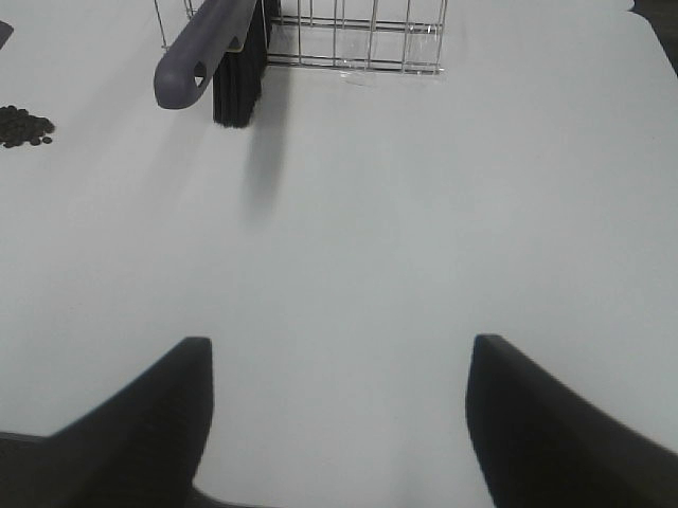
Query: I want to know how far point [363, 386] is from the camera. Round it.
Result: 35 cm
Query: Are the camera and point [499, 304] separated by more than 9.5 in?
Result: yes
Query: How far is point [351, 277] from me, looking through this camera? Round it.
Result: 40 cm
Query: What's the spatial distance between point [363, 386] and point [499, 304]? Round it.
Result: 12 cm
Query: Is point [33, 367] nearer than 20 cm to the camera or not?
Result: no
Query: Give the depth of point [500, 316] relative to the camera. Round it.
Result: 39 cm
